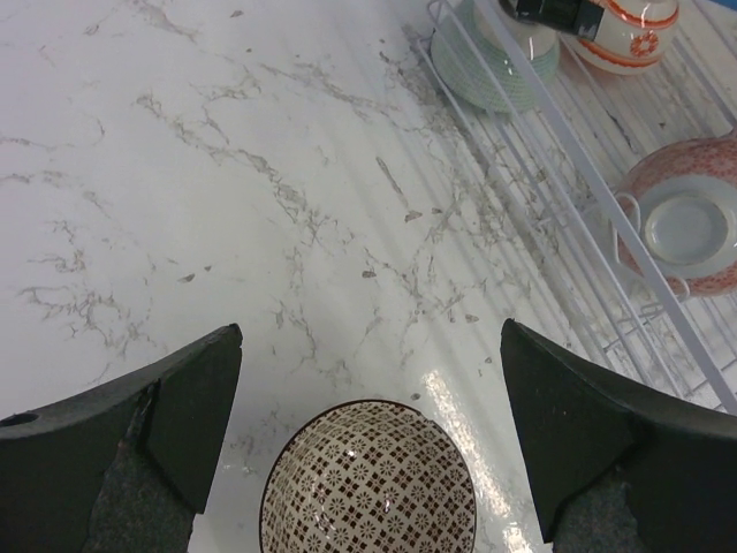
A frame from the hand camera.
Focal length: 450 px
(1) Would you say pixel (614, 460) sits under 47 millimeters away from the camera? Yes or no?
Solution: No
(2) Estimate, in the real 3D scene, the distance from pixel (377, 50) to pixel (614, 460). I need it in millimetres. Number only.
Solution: 398
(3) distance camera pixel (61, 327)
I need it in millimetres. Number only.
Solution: 282
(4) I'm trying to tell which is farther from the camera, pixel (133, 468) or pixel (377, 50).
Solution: pixel (377, 50)
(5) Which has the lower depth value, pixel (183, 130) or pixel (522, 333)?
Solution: pixel (522, 333)
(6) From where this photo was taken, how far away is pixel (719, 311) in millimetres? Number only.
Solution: 399
